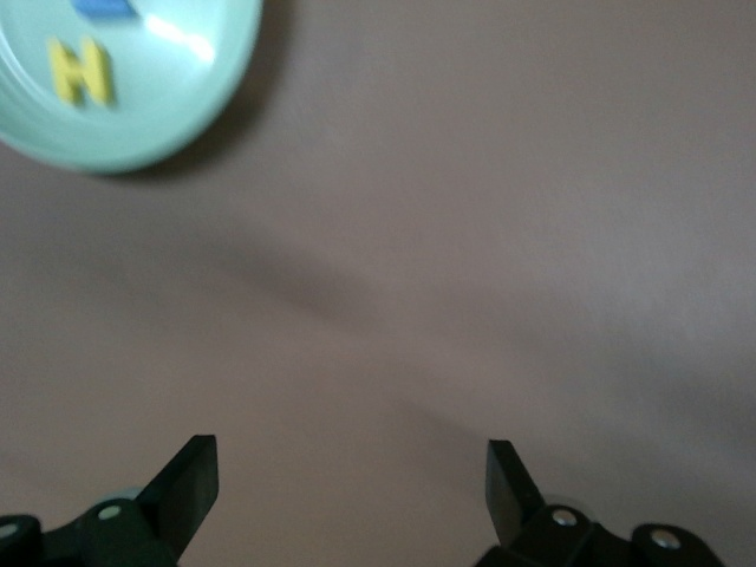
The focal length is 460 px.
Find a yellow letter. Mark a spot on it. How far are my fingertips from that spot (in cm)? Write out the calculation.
Where the fingertips would meet: at (352, 461), depth ≈ 16.4 cm
Yellow letter: at (72, 73), depth ≈ 26.1 cm
Ahead = object depth - fingertip depth = 26.1 - 16.4 = 9.7 cm
Right of the fingertips ≈ -16.7 cm
Down from the fingertips ≈ -18.6 cm
Distance = √(ahead² + right² + down²) = √(9.7² + (-16.7)² + (-18.6)²) = 26.8 cm
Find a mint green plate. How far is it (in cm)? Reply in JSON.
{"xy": [177, 58], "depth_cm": 25.8}
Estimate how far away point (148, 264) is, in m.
0.289
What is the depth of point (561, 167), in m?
0.260
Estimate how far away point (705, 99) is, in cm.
24.8
